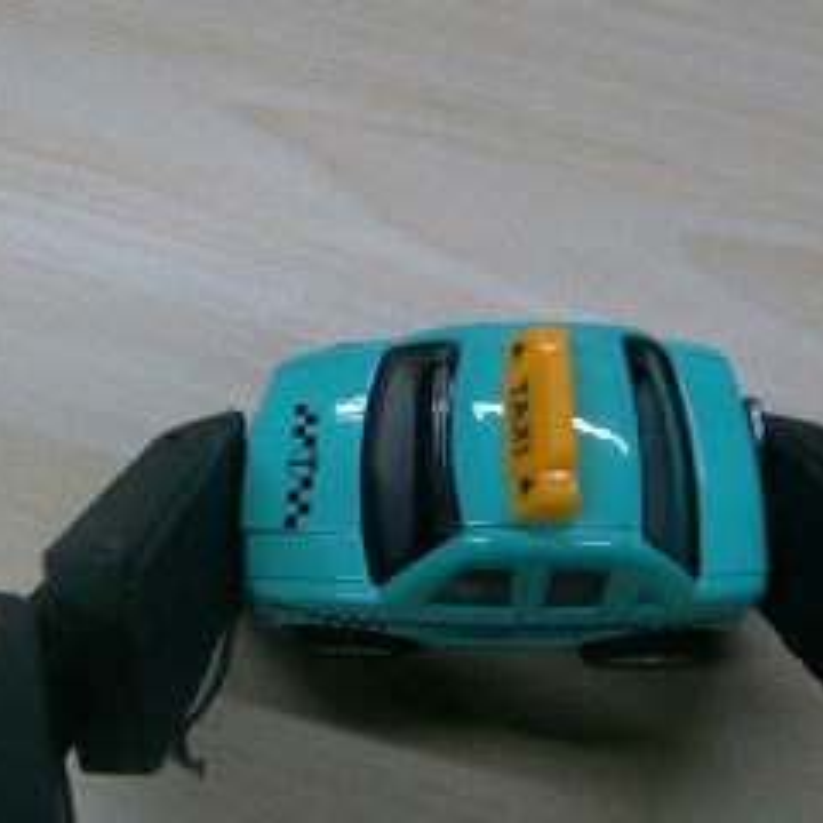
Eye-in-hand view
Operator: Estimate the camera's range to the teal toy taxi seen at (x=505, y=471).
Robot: I'd estimate 71 mm.
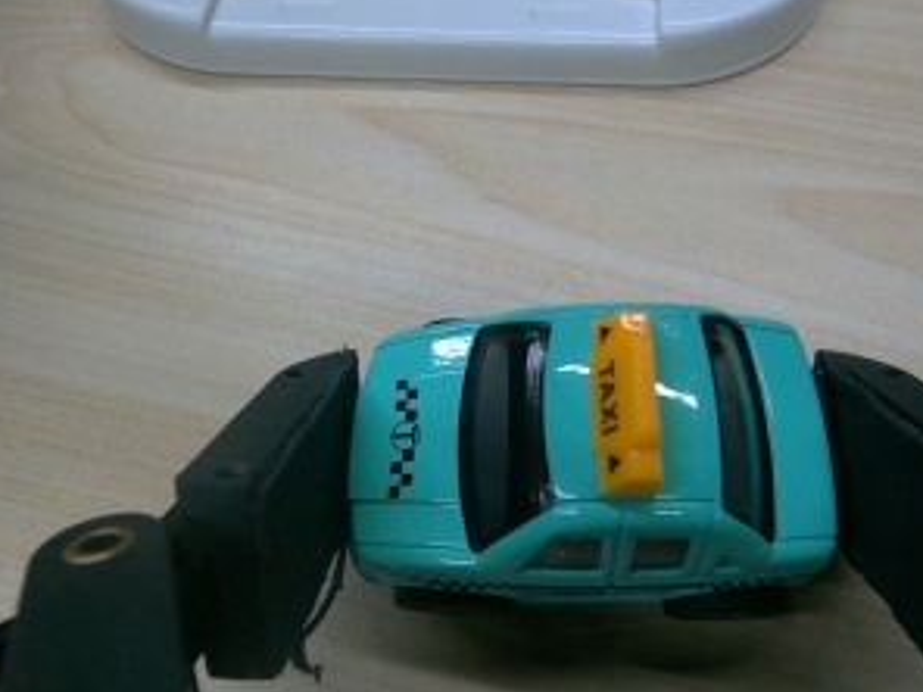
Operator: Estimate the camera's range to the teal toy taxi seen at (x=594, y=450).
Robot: I'd estimate 74 mm.
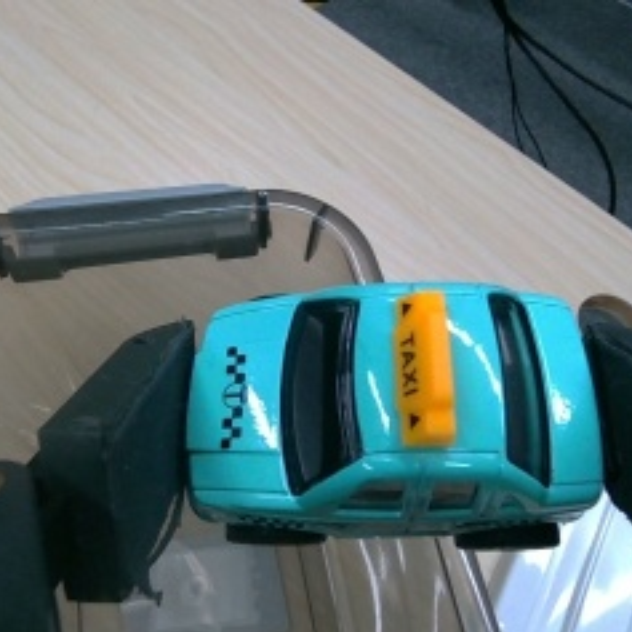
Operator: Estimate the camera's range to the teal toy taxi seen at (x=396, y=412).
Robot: I'd estimate 76 mm.
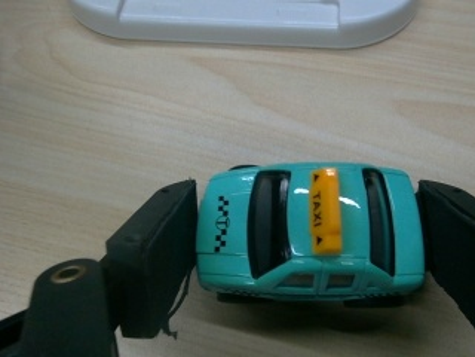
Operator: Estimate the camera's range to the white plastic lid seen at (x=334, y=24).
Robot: I'd estimate 132 mm.
